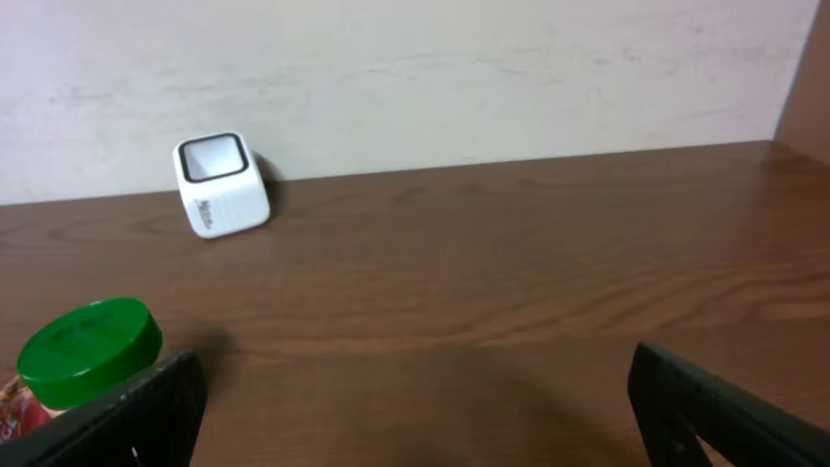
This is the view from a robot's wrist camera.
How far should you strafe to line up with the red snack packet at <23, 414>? 9.9 inches to the left.
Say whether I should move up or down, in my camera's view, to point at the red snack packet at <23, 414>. Down.
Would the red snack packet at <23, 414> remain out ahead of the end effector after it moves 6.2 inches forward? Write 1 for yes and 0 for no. 0
